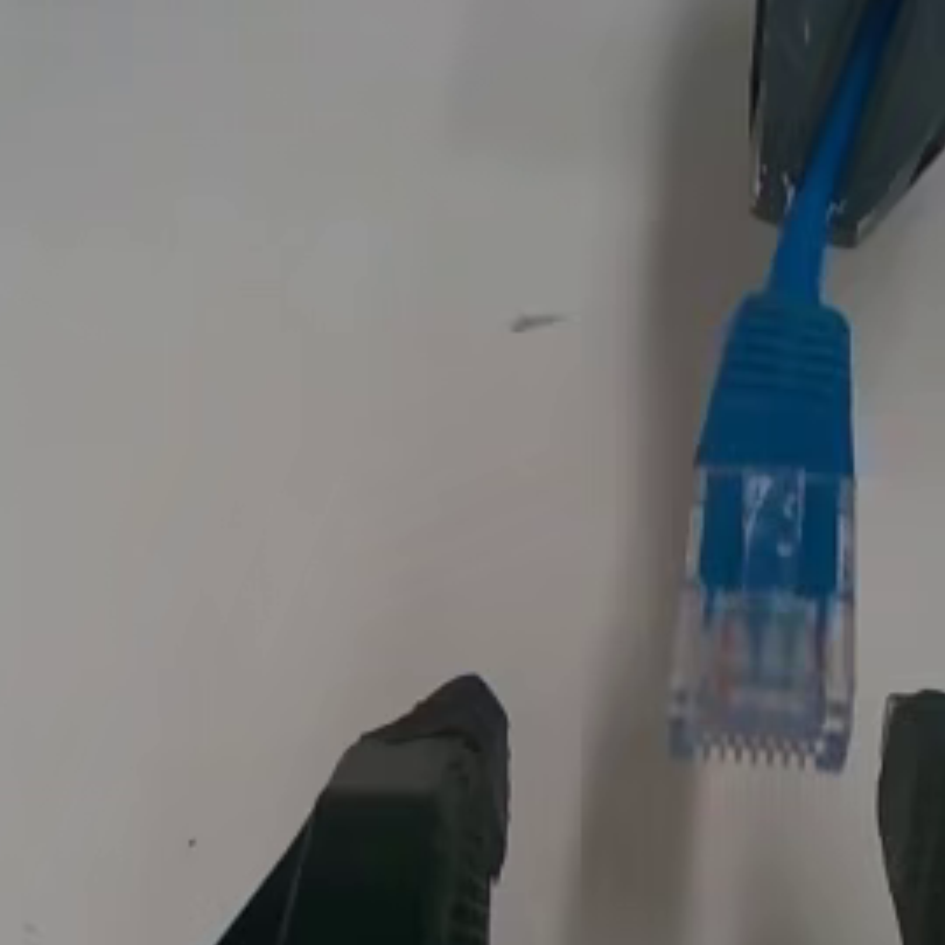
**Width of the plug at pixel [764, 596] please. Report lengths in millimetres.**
About 12 millimetres.

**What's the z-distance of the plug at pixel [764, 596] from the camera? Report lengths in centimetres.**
About 9.6 centimetres.

